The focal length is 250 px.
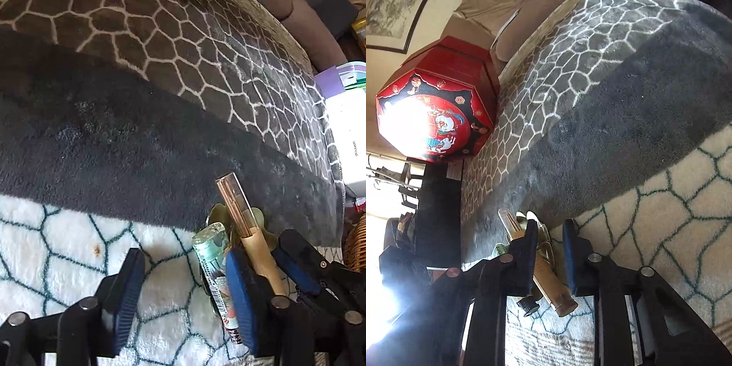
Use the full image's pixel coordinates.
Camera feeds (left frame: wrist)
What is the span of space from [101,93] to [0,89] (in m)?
0.06

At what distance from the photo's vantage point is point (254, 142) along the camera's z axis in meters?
0.22

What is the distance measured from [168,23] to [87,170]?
15.5cm

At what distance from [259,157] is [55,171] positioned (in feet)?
0.56

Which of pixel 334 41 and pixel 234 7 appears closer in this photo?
pixel 234 7

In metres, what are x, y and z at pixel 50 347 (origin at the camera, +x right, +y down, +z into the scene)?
(-0.045, 0.055, 0.061)

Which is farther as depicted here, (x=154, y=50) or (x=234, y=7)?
(x=234, y=7)

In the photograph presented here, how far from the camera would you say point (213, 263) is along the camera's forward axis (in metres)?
0.13

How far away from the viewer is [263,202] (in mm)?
203

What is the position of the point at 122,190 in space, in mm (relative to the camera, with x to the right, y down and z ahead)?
(-32, 3, 129)

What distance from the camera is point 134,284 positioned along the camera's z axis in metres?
0.10

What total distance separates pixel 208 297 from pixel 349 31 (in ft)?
5.71

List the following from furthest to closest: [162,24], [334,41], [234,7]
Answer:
[334,41] > [234,7] > [162,24]

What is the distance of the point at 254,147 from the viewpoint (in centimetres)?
21.5

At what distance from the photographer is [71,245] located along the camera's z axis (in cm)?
10.5

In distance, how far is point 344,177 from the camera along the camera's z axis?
1.080ft

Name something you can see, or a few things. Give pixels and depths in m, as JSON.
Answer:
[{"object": "plush blanket", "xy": [66, 124], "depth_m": 0.117}, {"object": "white box", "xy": [358, 149], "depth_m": 0.314}, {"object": "greenish printed tube", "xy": [214, 264], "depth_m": 0.128}, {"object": "wicker basket", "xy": [363, 237], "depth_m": 0.291}]

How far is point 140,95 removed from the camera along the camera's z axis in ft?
0.49
